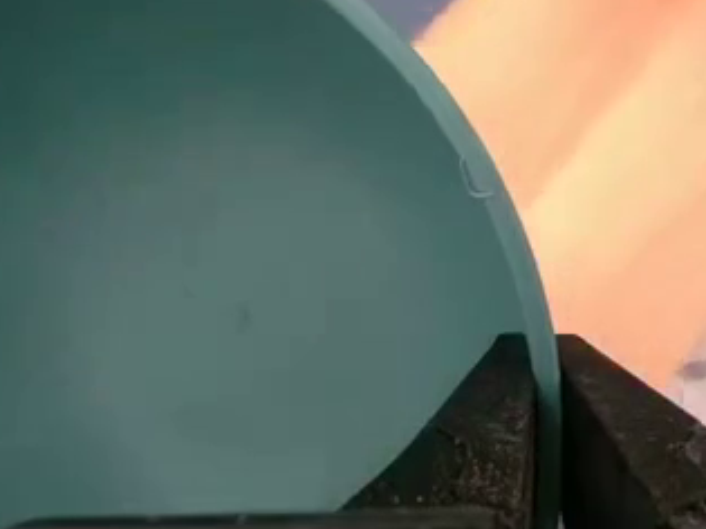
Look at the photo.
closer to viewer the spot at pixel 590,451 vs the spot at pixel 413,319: the spot at pixel 590,451
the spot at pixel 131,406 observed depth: 15.3 cm
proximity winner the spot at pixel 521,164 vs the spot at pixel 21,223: the spot at pixel 21,223
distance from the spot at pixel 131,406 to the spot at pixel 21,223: 4.1 cm
